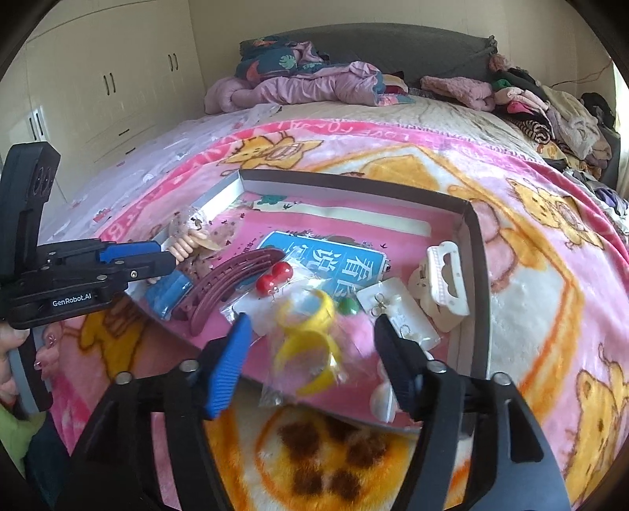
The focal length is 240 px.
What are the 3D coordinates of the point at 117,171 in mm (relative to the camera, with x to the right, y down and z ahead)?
(-823, -368, 724)

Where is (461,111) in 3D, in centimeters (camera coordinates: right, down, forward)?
(73.7, -72.5, 85.7)

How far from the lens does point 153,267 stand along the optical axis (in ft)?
0.493

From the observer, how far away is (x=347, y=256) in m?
0.219

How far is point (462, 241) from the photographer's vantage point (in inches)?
8.17

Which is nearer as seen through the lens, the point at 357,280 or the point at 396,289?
the point at 396,289

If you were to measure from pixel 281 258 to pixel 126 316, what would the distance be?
179 mm

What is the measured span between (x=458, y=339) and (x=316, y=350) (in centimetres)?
10.6

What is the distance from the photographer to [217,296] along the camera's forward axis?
0.593 feet

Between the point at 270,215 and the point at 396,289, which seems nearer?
the point at 396,289

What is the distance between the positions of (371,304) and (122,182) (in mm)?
757

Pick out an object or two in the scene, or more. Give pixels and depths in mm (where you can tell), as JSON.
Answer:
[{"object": "earring card", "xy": [397, 311], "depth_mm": 156}, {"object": "maroon hair clip", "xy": [232, 281], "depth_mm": 188}, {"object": "blue booklet", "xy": [334, 263], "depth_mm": 213}, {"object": "blanket", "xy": [550, 256]}]

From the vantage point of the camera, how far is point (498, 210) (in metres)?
0.256

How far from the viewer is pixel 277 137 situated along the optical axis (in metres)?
0.519

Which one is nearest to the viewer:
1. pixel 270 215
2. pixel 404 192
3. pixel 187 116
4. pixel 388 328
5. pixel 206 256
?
pixel 388 328

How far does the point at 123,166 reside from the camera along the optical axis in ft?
2.495

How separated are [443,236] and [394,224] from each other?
5.5cm

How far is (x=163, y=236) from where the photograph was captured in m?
0.229
